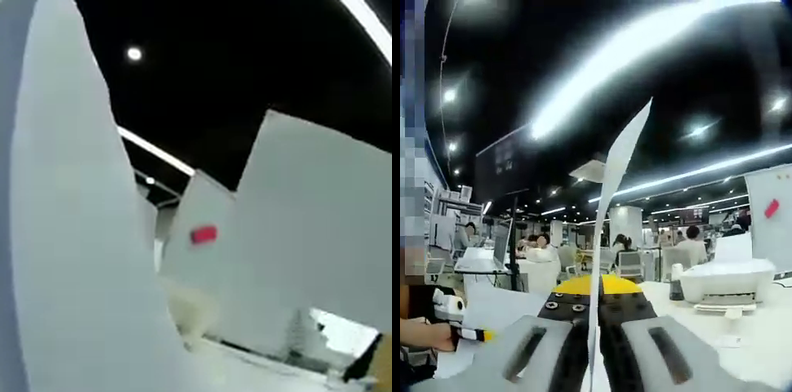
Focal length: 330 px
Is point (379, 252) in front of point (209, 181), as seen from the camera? Yes
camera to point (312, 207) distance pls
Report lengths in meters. 0.32 m
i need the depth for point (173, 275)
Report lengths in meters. 1.22 m
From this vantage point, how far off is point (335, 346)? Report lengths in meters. 2.46 m
